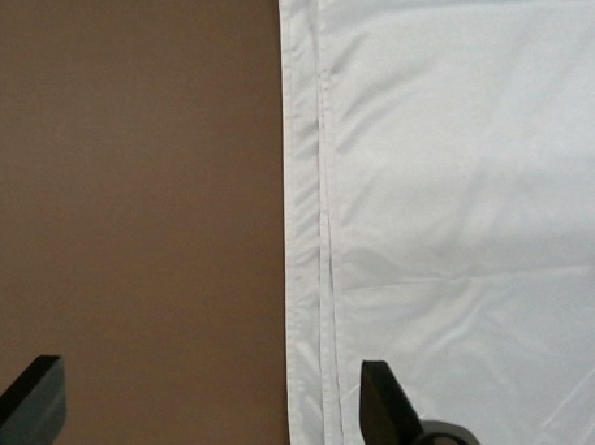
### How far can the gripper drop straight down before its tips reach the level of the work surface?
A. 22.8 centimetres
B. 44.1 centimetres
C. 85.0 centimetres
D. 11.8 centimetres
B

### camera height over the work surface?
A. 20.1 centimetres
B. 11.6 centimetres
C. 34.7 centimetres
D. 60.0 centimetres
D

